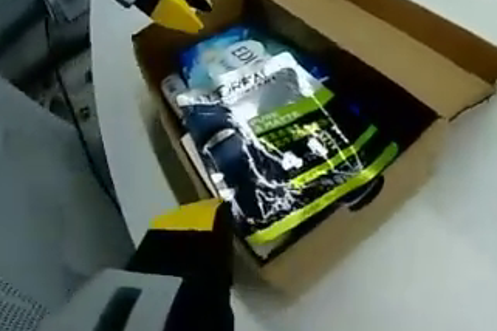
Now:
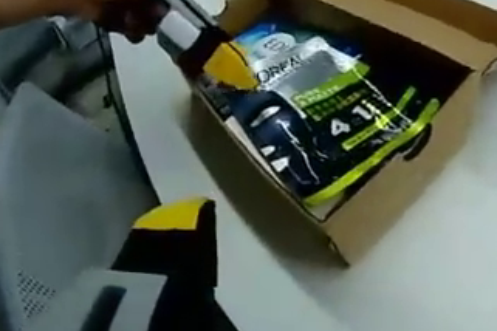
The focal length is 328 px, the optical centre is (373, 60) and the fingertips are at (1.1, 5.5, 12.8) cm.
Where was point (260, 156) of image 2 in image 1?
[210, 183]
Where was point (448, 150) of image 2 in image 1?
[408, 189]
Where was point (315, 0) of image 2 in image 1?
[287, 13]
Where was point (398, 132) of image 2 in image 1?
[351, 175]
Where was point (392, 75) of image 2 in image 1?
[357, 105]
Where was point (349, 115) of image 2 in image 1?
[303, 148]
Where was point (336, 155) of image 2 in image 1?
[285, 192]
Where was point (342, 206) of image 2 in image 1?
[285, 250]
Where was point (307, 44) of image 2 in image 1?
[274, 58]
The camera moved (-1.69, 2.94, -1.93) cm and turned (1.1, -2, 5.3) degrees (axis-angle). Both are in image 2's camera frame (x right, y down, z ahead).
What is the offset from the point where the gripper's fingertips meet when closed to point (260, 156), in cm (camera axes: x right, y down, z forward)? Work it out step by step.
Same point in image 1: (210, 183)
Lens distortion: too large to triangulate
Depth by eye ≈ 21.5 cm
Right of the camera ≈ -7.9 cm
Down from the camera ≈ 6.8 cm
From the fingertips = (right, down, depth) - fingertips = (-7.9, 6.8, 21.5) - (1.1, 5.5, 12.8) = (-9.0, 1.3, 8.7) cm
If I closed now, would that point be between the fingertips? no
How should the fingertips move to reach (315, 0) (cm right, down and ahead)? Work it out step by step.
Same point in image 1: (287, 13)
Lens distortion: small
With the camera's turn undone = (287, 13) rotated by (-1.1, 2, -5.3) degrees = (296, 27)
Shift in y = 27 - 0 = 27 px
Pixels from centre = 27 - 60 = -33 px
Depth = (focal length * move down - pixels from centre * move ahead) / shift = (328 * 2.94 - (-33) * (-1.93)) / 27 = (964.32 - 63.69) / 27 = 900.63 / 27 = 33.4 cm
Right of the camera ≈ -6.1 cm
Down from the camera ≈ -6.3 cm
From the fingertips = (right, down, depth) - fingertips = (-6.1, -6.3, 33.4) - (1.1, 5.5, 12.8) = (-7.2, -11.8, 20.6) cm
If I closed now, would that point be between the fingertips? no
